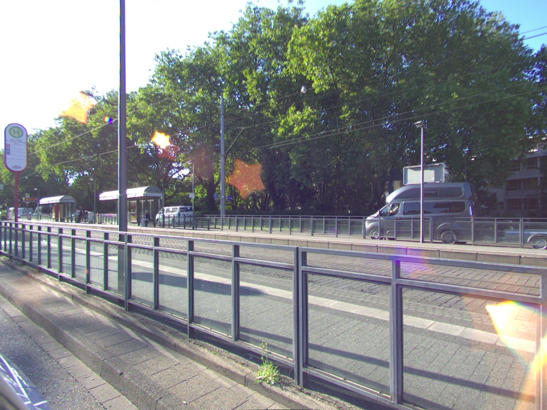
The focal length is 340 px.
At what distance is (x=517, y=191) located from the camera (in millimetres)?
54212

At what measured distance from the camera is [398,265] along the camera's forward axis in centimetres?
940

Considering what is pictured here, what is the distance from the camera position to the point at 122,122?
4769 mm

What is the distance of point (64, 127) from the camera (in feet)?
195

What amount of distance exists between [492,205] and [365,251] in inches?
231

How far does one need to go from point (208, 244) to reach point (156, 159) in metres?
33.3

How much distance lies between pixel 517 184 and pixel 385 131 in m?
46.5

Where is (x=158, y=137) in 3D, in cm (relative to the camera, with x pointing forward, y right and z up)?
(4339, -1450, 825)

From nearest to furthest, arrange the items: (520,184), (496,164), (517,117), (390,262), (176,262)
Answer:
1. (390,262)
2. (176,262)
3. (517,117)
4. (496,164)
5. (520,184)

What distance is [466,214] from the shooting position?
44.9 ft

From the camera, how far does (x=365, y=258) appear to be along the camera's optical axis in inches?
431

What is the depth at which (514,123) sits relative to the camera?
20.7 metres

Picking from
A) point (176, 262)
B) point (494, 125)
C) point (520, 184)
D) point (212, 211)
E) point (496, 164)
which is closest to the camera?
point (176, 262)

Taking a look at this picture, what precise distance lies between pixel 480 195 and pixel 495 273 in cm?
655

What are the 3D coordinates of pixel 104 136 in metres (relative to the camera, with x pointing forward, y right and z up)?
(45.47, -22.17, 8.75)

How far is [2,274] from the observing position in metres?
7.52

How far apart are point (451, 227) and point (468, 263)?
16.8 ft

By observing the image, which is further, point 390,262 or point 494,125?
point 494,125

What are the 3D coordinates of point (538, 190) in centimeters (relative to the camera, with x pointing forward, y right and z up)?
(4829, 3839, 209)

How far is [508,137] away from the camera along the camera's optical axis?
2076 cm

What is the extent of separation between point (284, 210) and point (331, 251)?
89.5 ft

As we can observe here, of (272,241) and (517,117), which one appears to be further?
(517,117)

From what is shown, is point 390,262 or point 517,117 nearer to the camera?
point 390,262
